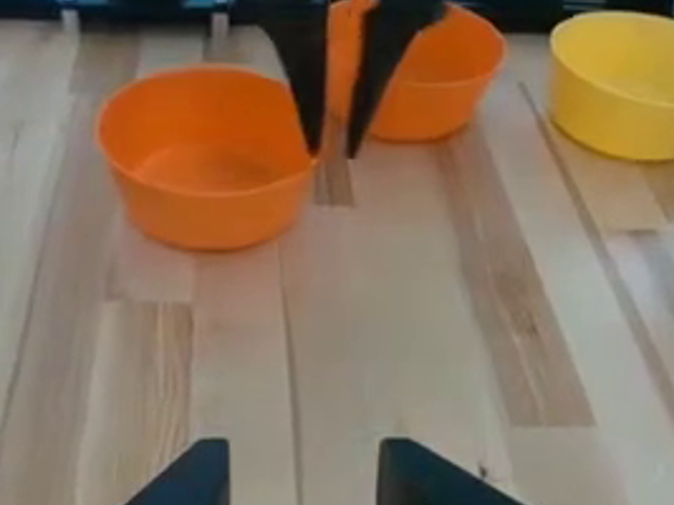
pixel (538, 448) depth value (centimetres): 35.3
depth to pixel (617, 329) (centimetres): 41.8
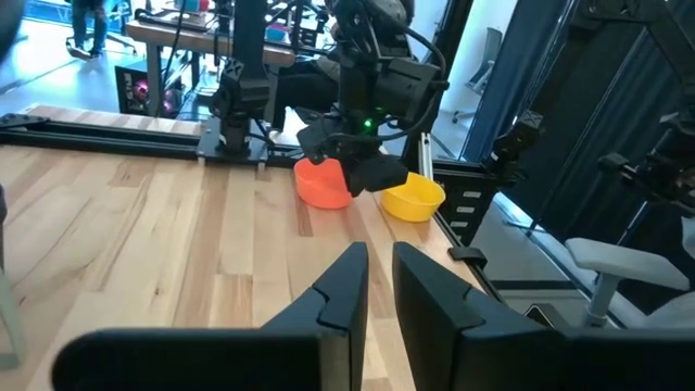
pixel (384, 204) depth value (centimetres): 63.9
depth to pixel (290, 209) (centimetres): 58.6
